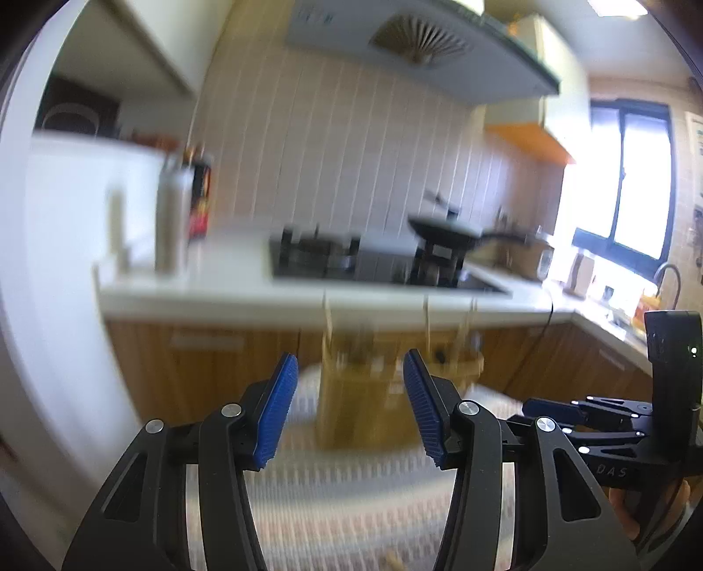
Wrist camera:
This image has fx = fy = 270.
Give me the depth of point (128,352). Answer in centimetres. 38.6
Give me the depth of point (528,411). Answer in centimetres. 17.9
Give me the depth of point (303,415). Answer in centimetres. 35.3
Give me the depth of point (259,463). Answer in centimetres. 6.5
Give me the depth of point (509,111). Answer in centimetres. 86.9
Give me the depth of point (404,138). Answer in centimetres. 96.8
